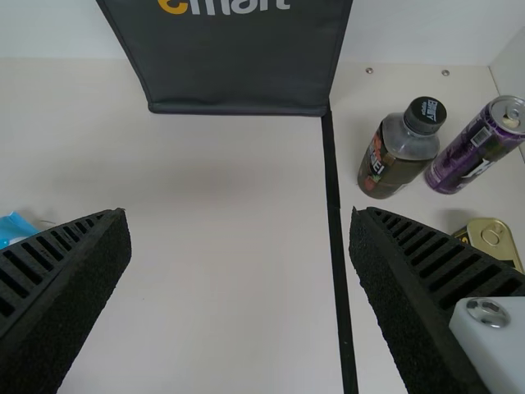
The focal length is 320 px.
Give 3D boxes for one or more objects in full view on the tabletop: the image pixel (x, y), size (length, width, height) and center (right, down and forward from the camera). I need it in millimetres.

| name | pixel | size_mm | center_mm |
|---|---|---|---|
| dark plastic bottle | [403, 144] | [67, 51, 168] | [168, -49, 414] |

